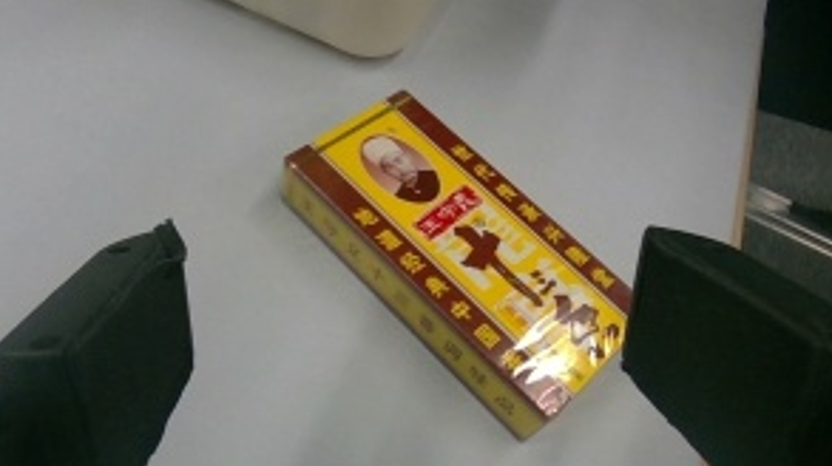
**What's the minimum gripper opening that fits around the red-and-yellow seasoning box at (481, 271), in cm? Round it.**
6 centimeters

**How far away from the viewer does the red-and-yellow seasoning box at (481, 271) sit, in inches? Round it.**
8 inches

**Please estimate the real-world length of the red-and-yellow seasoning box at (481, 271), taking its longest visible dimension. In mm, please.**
118 millimeters

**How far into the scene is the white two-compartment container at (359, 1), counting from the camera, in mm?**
239 millimeters

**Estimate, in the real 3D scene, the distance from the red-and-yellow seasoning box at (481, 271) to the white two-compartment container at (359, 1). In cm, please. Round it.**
12 centimeters

